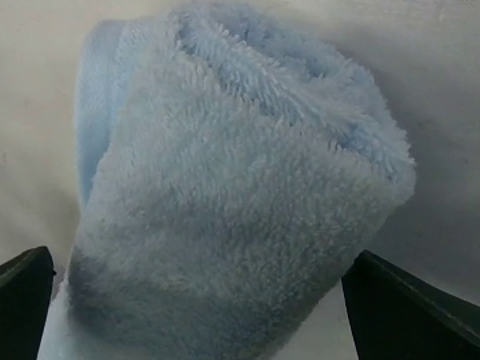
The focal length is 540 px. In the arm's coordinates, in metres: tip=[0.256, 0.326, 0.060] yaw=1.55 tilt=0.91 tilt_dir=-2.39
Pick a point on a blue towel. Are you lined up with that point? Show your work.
Blue towel: at (246, 163)
Going straight down, the gripper lands at: (185, 268)
Offset right in the image ≈ 0.024 m
Offset up in the image ≈ 0.034 m
Image right, in the arm's axes = (cos(yaw), sin(yaw)) = (cos(1.55), sin(1.55)) = (0.021, 1.000)
Image up, in the arm's axes = (-sin(yaw), cos(yaw)) = (-1.000, 0.021)
Move = offset right * image right + offset up * image up = 0.024 * (0.021, 1.000) + 0.034 * (-1.000, 0.021) = (-0.033, 0.025) m
New position = tip + move = (0.256, 0.326) + (-0.033, 0.025) = (0.223, 0.351) m
Distance to move = sqrt((-0.033)^2 + 0.025^2) = 0.041 m
Lined up (within 0.02 m)? 0.041 >= 0.02, so no
